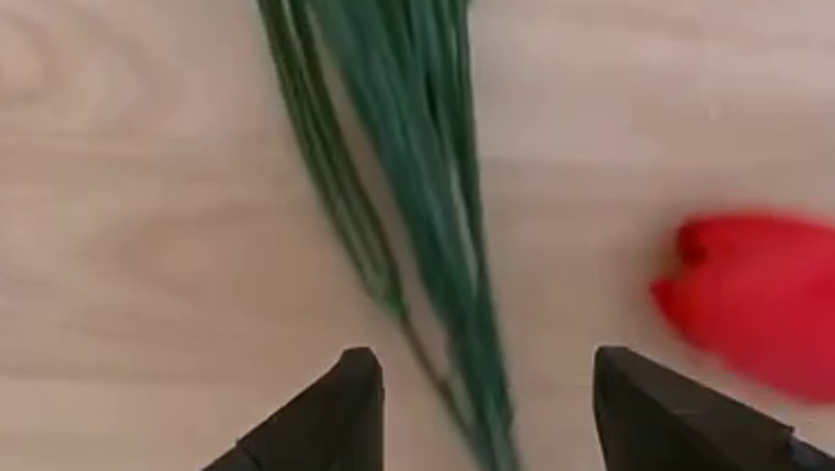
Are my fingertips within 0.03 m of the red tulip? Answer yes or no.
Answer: No.
